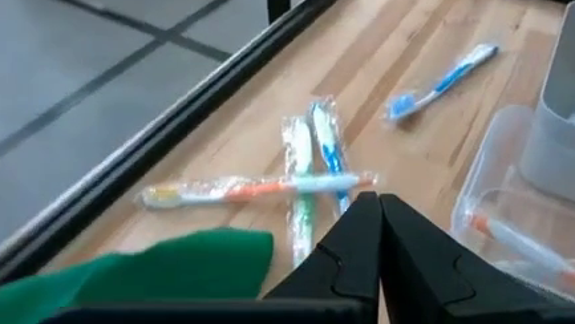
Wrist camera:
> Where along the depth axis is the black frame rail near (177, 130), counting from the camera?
approximately 16.1 inches
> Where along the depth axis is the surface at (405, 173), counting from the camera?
approximately 14.4 inches
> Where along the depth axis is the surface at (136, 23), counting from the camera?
approximately 91.6 inches
